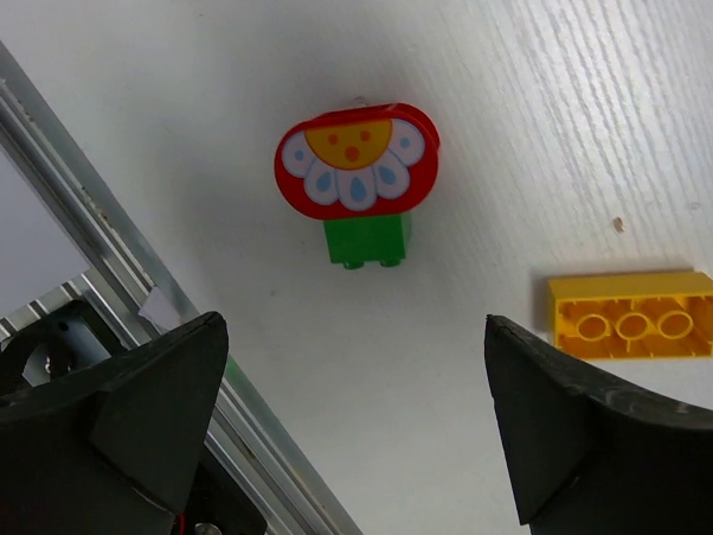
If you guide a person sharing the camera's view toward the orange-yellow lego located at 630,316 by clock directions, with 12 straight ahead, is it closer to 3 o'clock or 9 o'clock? 3 o'clock
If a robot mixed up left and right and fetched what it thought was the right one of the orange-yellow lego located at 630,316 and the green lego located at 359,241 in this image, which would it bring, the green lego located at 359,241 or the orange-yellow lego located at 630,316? the green lego
